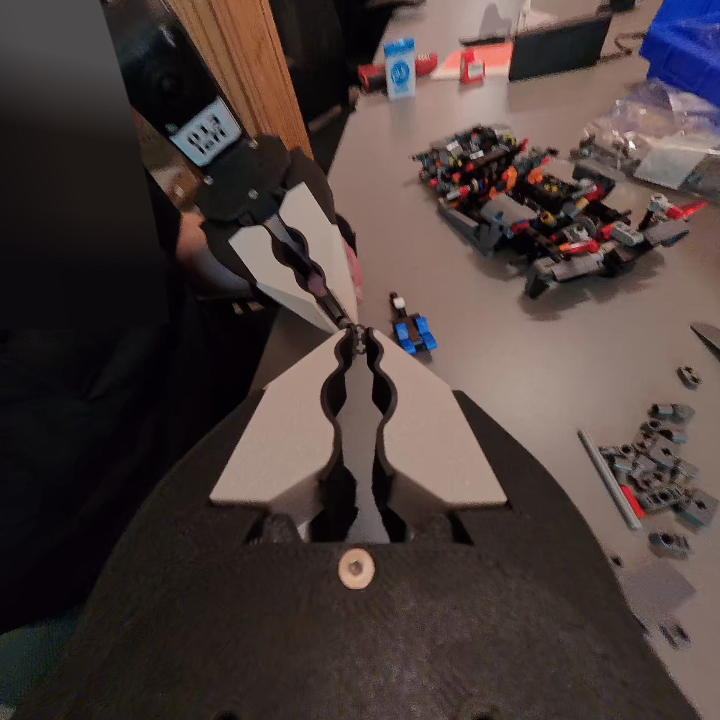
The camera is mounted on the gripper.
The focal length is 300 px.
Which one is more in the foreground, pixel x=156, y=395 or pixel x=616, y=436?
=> That would be pixel x=616, y=436.
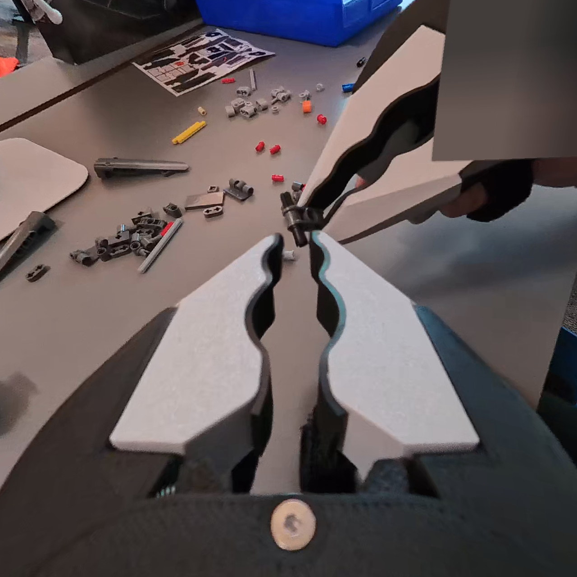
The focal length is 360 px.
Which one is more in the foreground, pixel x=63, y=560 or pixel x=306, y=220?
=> That would be pixel x=63, y=560.
